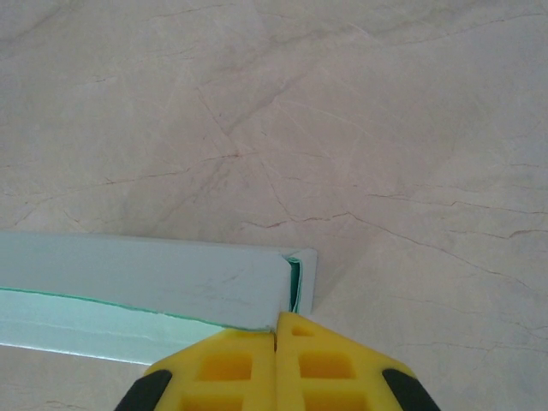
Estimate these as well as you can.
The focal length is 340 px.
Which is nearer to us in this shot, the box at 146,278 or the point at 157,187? box at 146,278
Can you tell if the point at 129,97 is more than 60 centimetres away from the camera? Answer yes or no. No
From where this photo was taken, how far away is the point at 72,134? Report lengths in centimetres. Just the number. 25.6
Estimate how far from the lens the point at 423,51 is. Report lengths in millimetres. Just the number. 208
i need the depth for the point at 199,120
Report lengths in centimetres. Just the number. 23.5
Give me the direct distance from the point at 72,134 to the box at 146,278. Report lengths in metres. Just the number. 0.215
